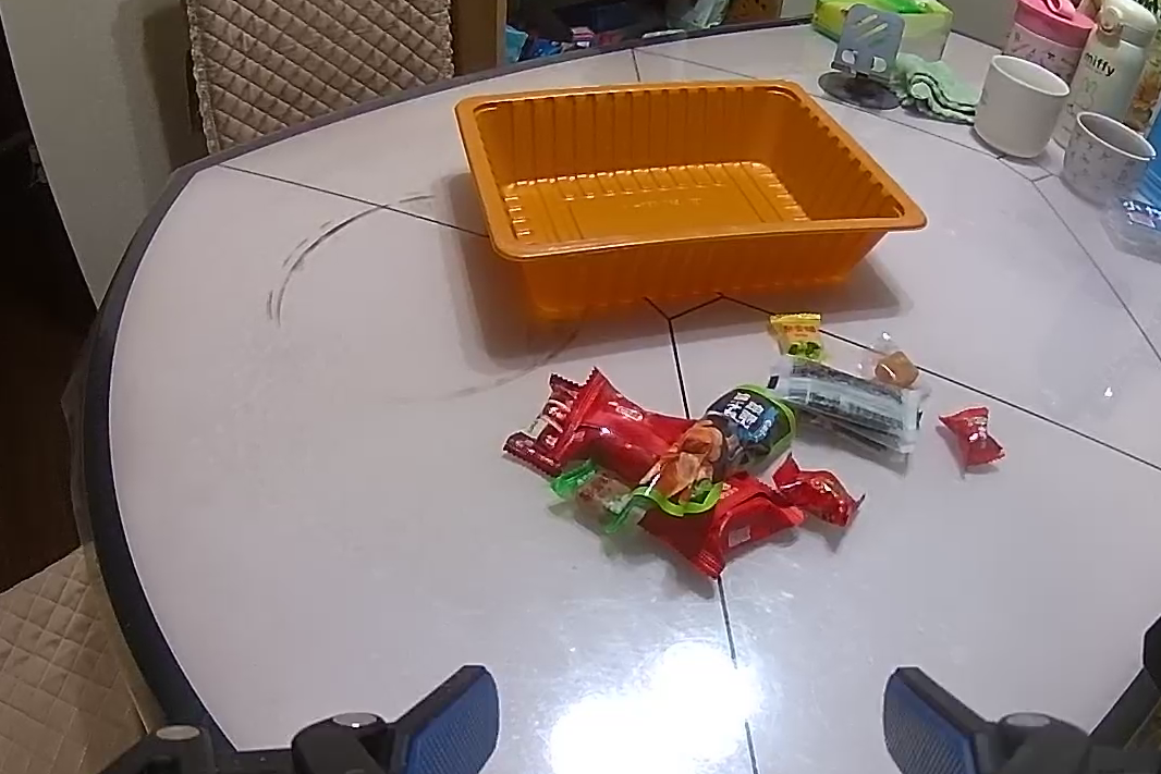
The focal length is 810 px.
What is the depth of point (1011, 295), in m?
0.579
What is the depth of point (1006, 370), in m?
0.521
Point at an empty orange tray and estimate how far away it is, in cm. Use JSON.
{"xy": [517, 152], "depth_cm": 56.6}
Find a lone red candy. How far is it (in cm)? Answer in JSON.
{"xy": [969, 435], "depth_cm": 45.2}
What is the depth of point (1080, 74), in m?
0.721
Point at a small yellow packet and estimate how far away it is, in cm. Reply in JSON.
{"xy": [796, 330], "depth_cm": 49.3}
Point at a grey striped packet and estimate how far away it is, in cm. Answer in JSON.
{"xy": [846, 408], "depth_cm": 44.1}
